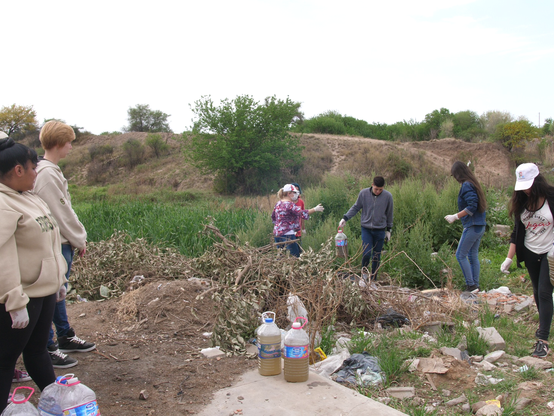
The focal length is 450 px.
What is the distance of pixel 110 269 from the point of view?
252 inches

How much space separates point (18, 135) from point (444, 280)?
49544 millimetres

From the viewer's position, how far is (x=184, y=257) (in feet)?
22.0

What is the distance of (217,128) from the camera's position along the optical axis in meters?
24.3

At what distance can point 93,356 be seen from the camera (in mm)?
3740

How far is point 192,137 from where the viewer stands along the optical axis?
82.6ft

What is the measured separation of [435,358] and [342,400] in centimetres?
119

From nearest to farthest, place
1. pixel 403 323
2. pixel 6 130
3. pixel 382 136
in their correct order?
pixel 403 323 → pixel 382 136 → pixel 6 130

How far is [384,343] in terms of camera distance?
386 cm

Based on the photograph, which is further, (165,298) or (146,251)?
(146,251)

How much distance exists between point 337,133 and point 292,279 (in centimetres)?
3446

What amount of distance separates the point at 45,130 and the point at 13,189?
45.7 inches

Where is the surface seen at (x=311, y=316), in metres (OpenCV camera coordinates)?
(0.34, 1.05, 4.34)

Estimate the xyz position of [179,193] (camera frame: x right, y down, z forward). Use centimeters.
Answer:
(-587, -87, 2704)

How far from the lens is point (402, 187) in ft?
34.3

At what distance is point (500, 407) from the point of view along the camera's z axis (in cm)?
292

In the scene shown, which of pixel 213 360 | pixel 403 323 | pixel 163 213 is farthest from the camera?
pixel 163 213

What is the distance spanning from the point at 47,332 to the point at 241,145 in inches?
849

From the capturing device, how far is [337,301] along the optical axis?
453cm

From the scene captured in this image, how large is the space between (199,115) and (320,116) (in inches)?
769

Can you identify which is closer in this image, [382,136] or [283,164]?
[283,164]

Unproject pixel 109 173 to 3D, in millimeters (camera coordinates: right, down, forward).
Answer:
(-14057, -2918, 37656)

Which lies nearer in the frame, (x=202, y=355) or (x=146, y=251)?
(x=202, y=355)
